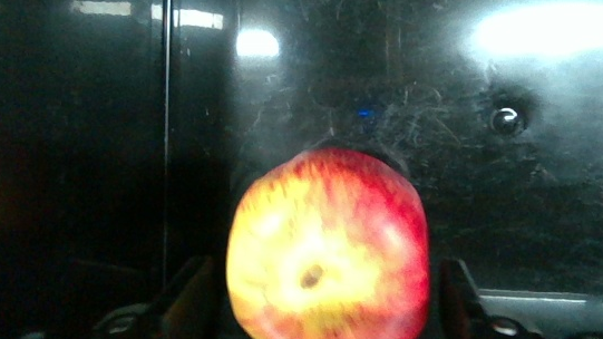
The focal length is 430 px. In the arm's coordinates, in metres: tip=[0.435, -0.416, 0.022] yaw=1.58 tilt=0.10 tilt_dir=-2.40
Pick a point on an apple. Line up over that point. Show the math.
Apple: at (328, 258)
Where the gripper would land: (326, 290)
Gap right in the picture ~ 0.006 m
Gap up in the picture ~ 0.026 m
Picture right, in the arm's axes = (cos(yaw), sin(yaw)) = (cos(1.58), sin(1.58)) = (-0.009, 1.000)
Picture up, in the arm's axes = (-sin(yaw), cos(yaw)) = (-1.000, -0.009)
Move = gap right * picture right + gap up * picture up = 0.006 * (-0.009, 1.000) + 0.026 * (-1.000, -0.009) = (-0.026, 0.006) m
New position = tip + move = (0.435, -0.416) + (-0.026, 0.006) = (0.409, -0.410) m
Distance to move = sqrt((-0.026)**2 + 0.006**2) = 0.027 m
Lined up before the move (within 0.02 m)? 0.027 >= 0.02, so no
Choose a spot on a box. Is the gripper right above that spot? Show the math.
Box: at (551, 134)
Where the gripper would land: (326, 290)
Gap right in the picture ~ 0.093 m
Gap up in the picture ~ 0.057 m
Picture right, in the arm's axes = (cos(yaw), sin(yaw)) = (cos(1.58), sin(1.58)) = (-0.009, 1.000)
Picture up, in the arm's axes = (-sin(yaw), cos(yaw)) = (-1.000, -0.009)
Move = gap right * picture right + gap up * picture up = 0.093 * (-0.009, 1.000) + 0.057 * (-1.000, -0.009) = (-0.058, 0.092) m
New position = tip + move = (0.435, -0.416) + (-0.058, 0.092) = (0.377, -0.324) m
Distance to move = sqrt((-0.058)**2 + 0.092**2) = 0.109 m
Lined up (within 0.02 m)? 0.109 >= 0.02, so no
